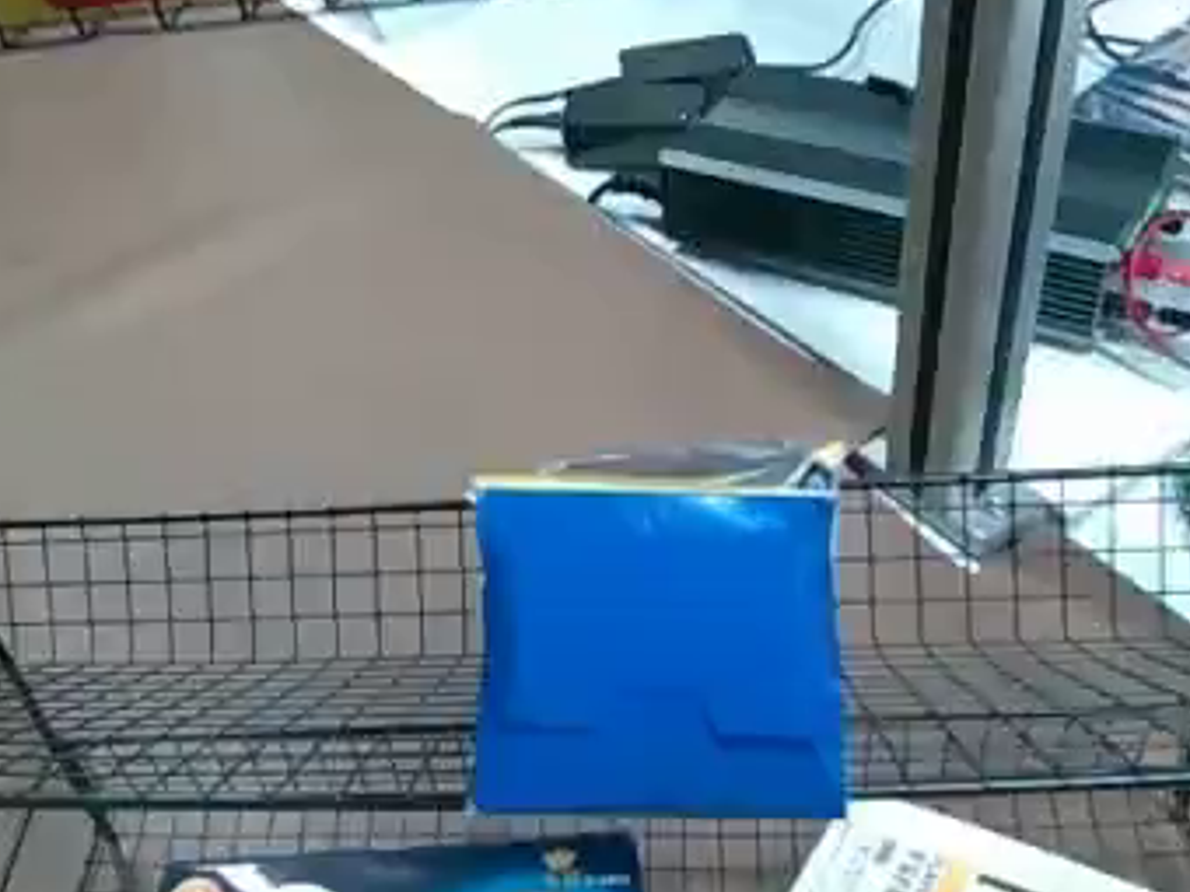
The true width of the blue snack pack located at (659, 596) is 2.1 inches.
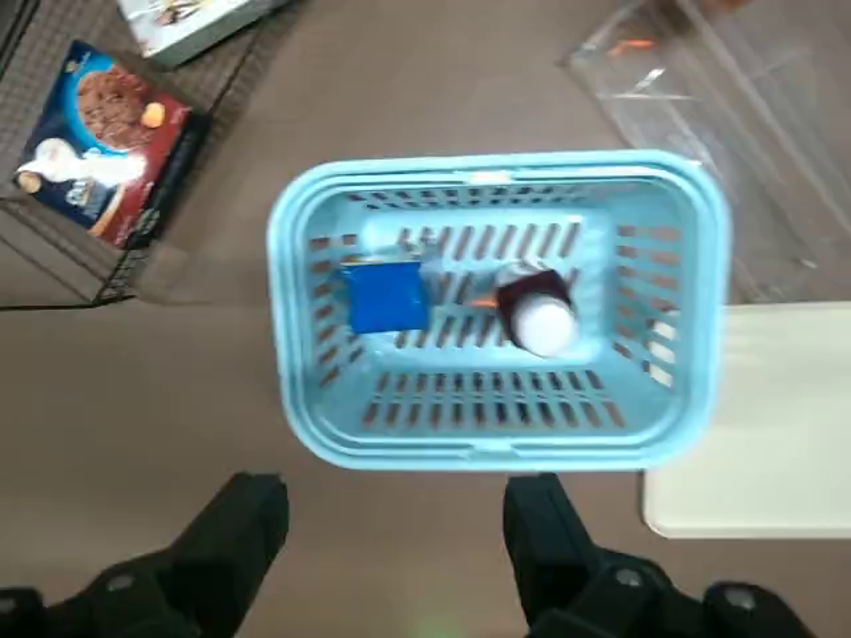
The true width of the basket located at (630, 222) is 12.6 inches.
